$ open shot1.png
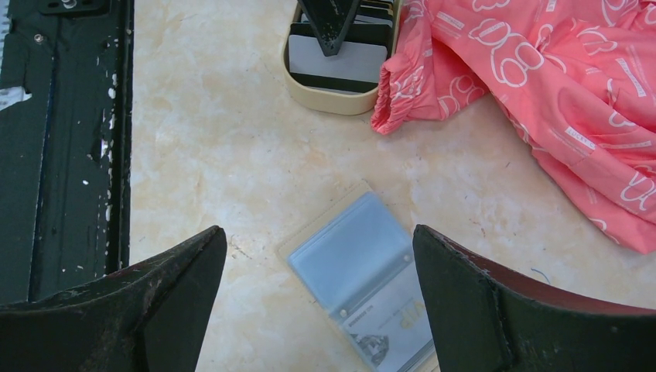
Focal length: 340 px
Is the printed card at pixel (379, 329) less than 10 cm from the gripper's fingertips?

no

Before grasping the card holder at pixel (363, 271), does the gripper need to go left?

no

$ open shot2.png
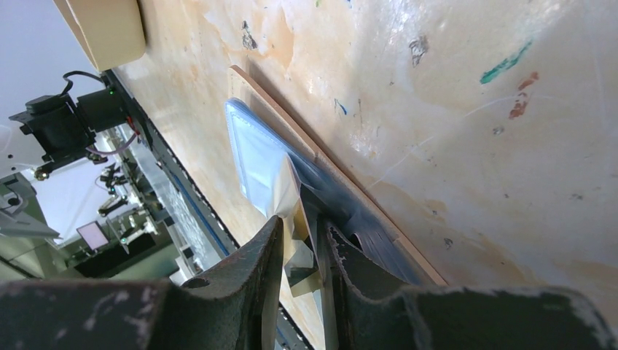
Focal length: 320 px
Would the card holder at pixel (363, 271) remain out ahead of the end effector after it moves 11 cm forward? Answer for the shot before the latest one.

no

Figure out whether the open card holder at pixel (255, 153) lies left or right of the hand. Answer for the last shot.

left

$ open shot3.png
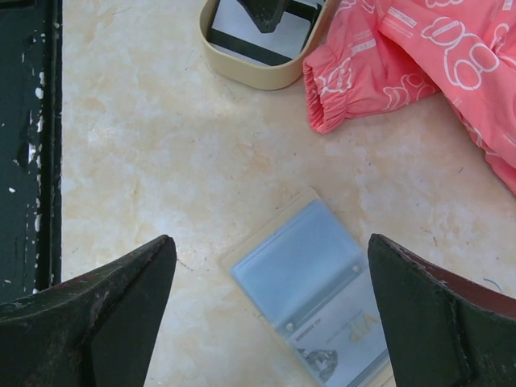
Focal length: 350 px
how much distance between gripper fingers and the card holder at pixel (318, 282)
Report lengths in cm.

14.8

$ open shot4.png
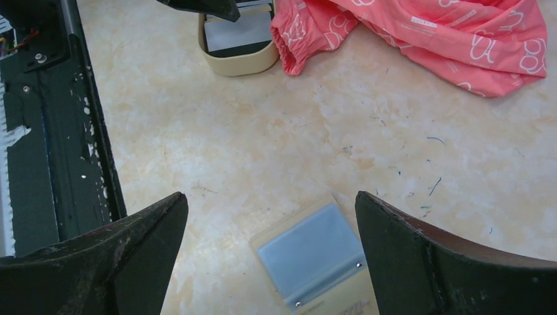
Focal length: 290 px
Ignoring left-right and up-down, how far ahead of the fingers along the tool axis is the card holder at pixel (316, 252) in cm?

3.3

